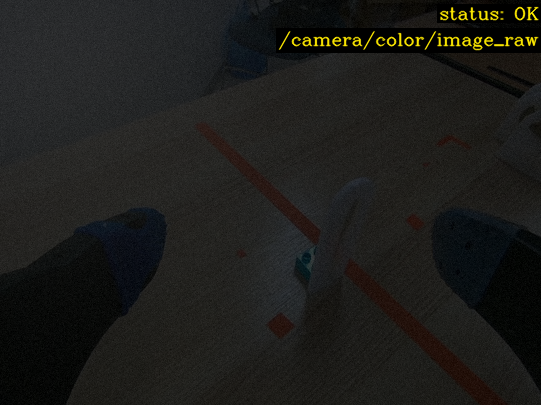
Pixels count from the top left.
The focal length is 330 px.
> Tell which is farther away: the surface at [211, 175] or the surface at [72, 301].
the surface at [211, 175]
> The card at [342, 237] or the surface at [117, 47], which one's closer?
the card at [342, 237]
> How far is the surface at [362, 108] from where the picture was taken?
0.55 m
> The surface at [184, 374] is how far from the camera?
0.29 m
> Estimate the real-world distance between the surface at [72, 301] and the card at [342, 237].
0.24 m
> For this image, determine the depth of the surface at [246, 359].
0.30 m
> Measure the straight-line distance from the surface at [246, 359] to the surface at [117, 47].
1.02 m
